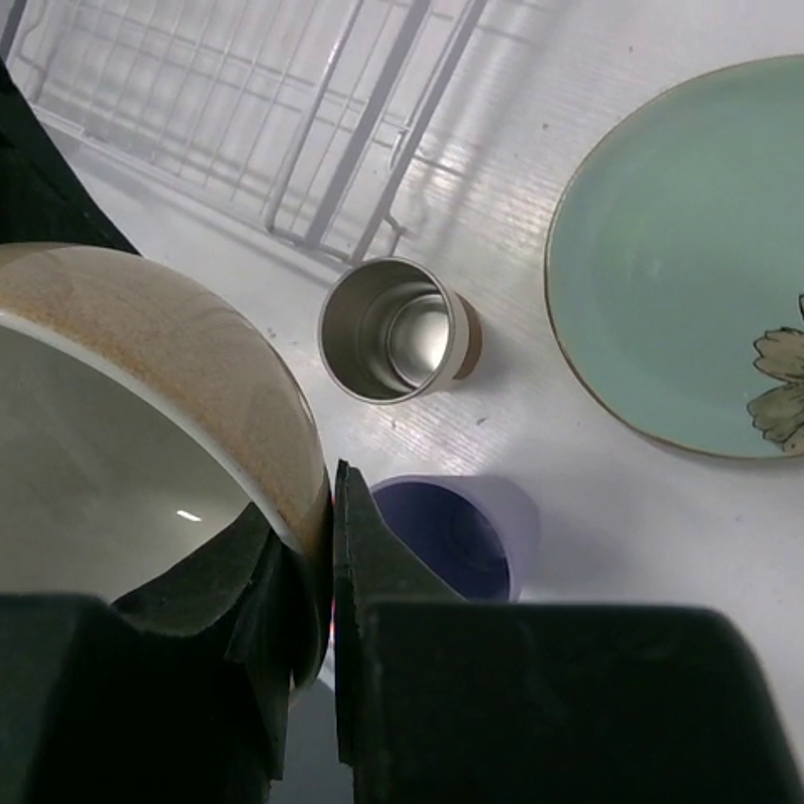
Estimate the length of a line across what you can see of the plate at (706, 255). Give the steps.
Physical span ~ 19.4 cm
Opposite edges: (705, 76), (705, 453)
Span in pixels = 453 - 76 = 377 px
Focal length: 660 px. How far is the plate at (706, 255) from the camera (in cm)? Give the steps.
Distance = focal length * physical span / span in pixels = 660 * 19.4 / 377 = 34.0 cm
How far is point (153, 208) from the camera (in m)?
0.530
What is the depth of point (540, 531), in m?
0.393
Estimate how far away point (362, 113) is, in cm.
44.6
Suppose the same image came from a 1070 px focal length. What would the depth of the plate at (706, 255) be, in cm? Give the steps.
Distance = focal length * physical span / span in pixels = 1070 * 19.4 / 377 = 55.1 cm
